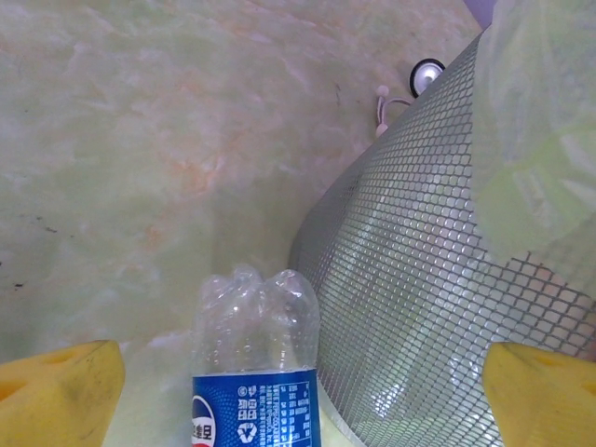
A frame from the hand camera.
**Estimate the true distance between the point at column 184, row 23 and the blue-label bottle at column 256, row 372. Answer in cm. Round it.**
26cm

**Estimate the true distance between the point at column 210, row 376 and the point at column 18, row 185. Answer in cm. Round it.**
14cm

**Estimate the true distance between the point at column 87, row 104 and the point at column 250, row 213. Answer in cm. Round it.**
12cm

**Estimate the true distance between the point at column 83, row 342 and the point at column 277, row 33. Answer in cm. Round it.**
29cm

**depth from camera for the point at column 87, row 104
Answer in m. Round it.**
0.22m

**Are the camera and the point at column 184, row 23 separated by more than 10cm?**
yes

